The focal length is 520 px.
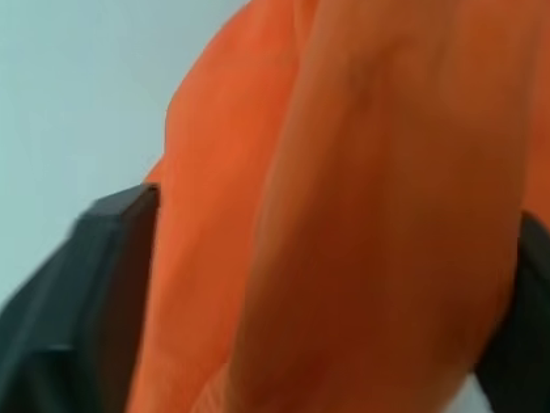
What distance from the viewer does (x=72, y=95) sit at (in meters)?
0.249

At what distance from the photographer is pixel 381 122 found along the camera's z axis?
0.074 meters

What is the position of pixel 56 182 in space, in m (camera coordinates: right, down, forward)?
(-0.103, -0.011, 0.239)

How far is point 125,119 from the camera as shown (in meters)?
0.236

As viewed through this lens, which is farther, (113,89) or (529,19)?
(113,89)

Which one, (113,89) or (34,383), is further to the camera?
(113,89)

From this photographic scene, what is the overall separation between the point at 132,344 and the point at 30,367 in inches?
0.95

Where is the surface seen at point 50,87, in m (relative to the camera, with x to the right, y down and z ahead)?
(-0.115, -0.061, 0.255)

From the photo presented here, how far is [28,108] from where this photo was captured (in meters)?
0.255

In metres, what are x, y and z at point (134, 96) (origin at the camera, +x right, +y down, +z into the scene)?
(-0.066, -0.052, 0.238)

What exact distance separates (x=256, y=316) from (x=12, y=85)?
240 millimetres

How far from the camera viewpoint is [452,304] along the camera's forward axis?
7.8 cm

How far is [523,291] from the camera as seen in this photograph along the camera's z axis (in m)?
0.078

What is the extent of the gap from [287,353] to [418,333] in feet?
0.065

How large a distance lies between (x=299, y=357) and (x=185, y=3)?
208 millimetres

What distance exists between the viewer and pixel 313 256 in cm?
7.6

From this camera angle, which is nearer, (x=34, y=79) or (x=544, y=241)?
(x=544, y=241)

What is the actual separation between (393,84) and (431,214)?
1.9 centimetres

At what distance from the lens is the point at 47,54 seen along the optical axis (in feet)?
0.853

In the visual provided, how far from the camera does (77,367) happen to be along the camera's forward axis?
0.066m

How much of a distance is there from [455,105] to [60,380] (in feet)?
0.215
